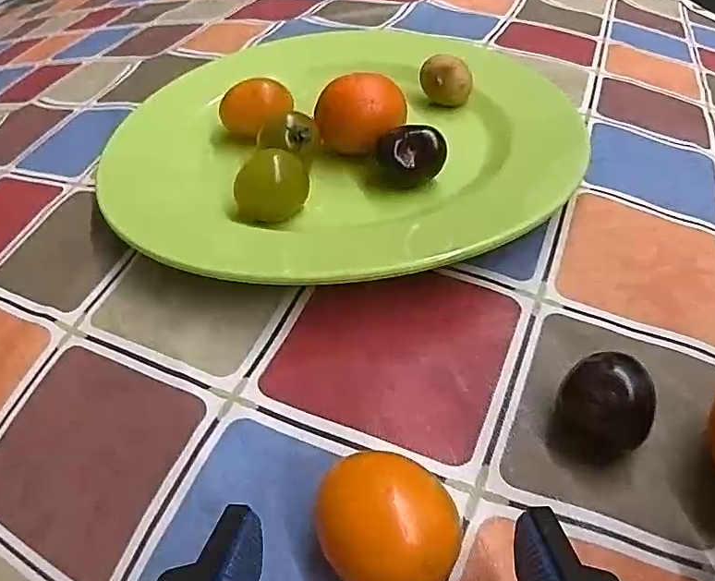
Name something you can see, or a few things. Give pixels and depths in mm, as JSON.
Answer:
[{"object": "small orange fruit", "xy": [388, 526], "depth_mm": 110}, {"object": "green plate", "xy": [486, 207], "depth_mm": 197}]

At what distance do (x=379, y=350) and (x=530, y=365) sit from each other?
4.7 cm

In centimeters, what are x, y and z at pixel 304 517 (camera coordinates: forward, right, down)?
(13.7, -1.4, 5.8)

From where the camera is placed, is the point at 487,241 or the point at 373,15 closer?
the point at 487,241

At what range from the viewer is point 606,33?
38.4 cm

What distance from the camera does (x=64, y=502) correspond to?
0.465 ft

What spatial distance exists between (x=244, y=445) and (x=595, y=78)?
30.2 cm

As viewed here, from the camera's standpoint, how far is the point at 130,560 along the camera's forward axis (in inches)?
5.09

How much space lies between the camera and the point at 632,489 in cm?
13.4

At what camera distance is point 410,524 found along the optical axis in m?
0.110

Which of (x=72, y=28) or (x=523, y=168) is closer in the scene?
(x=523, y=168)

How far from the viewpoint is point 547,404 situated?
156 mm

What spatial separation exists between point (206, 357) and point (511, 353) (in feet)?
0.314

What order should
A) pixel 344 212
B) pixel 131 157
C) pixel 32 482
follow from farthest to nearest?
pixel 131 157
pixel 344 212
pixel 32 482

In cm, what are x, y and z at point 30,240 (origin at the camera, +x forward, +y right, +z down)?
(23.3, -15.1, -2.8)

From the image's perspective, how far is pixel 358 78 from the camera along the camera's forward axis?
0.751 ft

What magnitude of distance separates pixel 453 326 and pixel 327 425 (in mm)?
52

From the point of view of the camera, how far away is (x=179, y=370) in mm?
173
